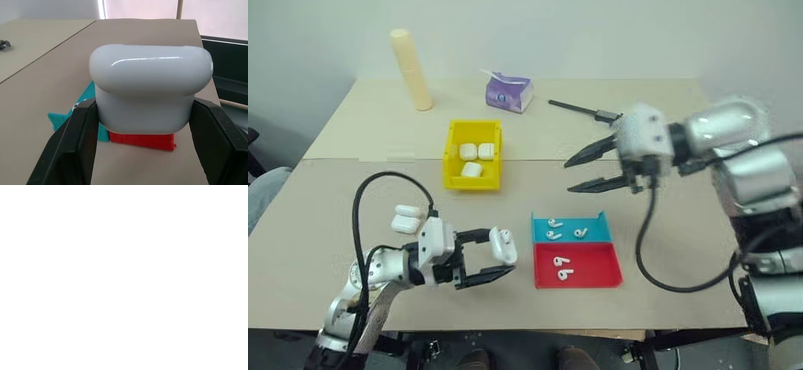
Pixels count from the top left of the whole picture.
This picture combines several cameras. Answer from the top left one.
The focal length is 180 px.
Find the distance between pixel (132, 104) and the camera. approximately 0.084 m
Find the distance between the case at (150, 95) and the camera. approximately 0.075 m
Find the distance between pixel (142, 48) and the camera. approximately 0.073 m
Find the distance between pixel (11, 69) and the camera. approximately 0.366 m
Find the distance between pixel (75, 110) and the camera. approximately 0.080 m
